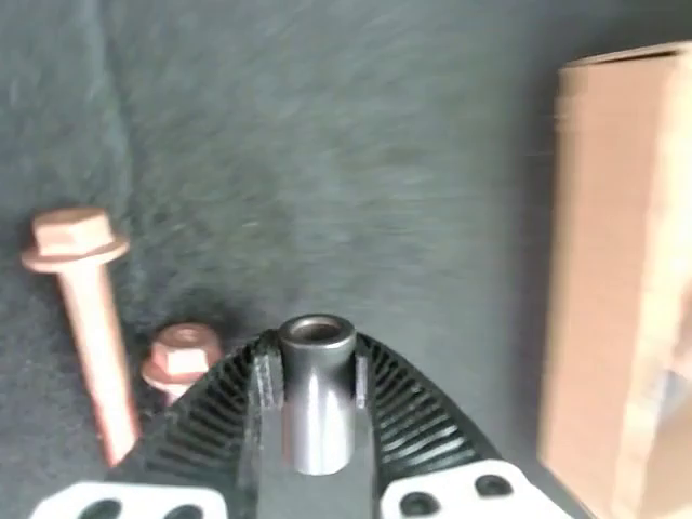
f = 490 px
Give the depth of the black sleeve at (316, 406) relative to the camera. In millimeters, please. Digits only.
121
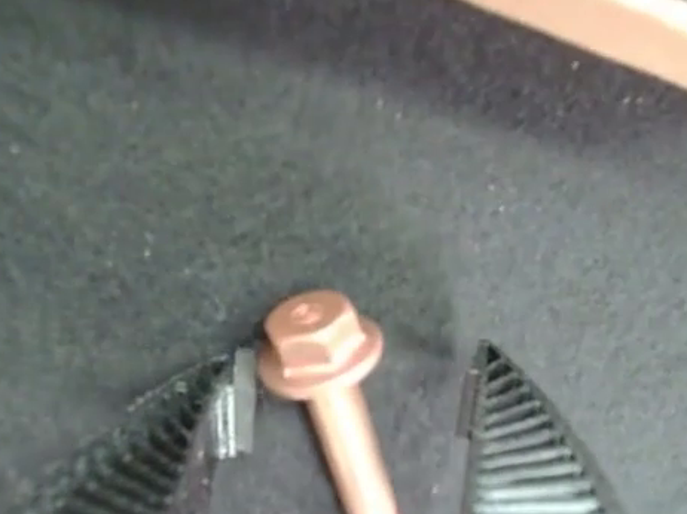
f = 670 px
Give the depth of the bolt at (341, 473) relative to the camera. In millimeters, please. Digits only.
131
